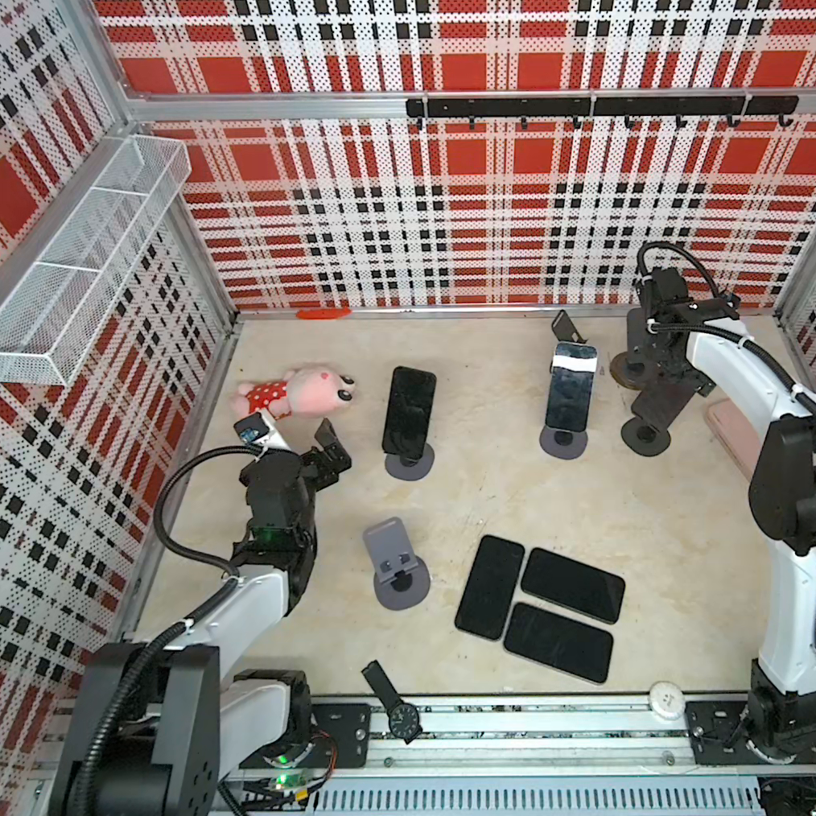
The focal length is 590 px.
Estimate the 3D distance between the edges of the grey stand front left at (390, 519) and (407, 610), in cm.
14.8
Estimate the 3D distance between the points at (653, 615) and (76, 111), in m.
1.092
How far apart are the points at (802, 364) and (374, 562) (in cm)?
93.4
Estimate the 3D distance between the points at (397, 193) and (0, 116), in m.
0.558
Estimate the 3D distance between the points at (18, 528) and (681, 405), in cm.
92.5
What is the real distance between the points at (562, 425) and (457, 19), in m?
0.627
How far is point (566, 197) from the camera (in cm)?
108.4
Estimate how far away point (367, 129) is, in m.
0.968
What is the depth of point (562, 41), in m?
0.858
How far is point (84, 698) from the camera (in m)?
0.422
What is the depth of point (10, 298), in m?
0.660
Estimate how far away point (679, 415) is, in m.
0.965
